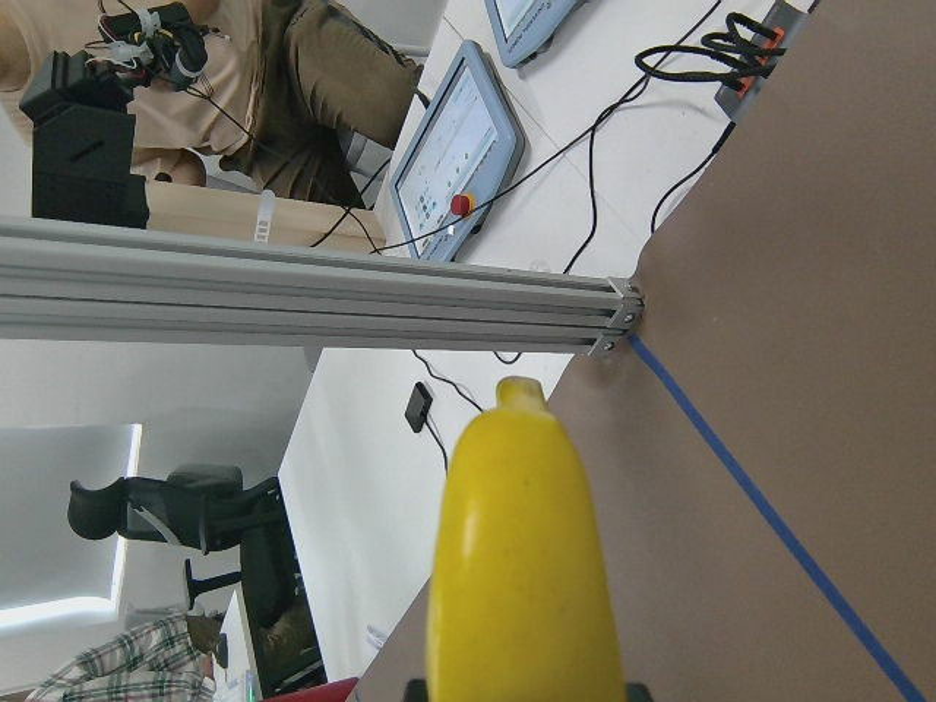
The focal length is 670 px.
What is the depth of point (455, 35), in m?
1.035
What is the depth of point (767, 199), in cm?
47.3
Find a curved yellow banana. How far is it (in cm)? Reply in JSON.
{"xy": [521, 620], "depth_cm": 12.3}
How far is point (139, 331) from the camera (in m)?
0.387
